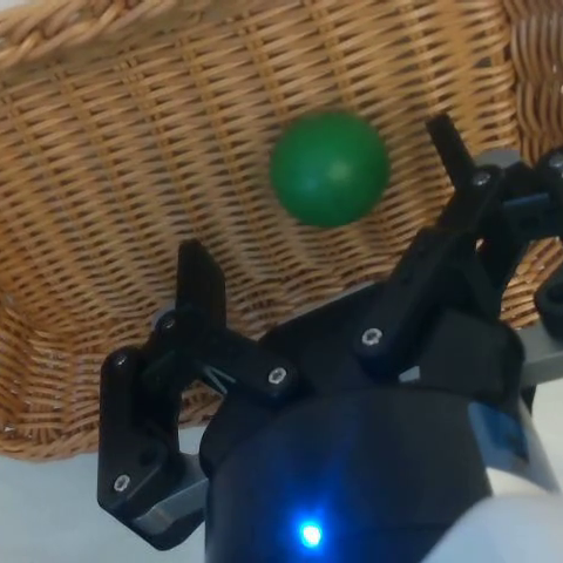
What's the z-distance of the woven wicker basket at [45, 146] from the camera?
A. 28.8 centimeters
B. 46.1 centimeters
A
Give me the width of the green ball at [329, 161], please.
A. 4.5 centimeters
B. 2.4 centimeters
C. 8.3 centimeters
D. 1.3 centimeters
A
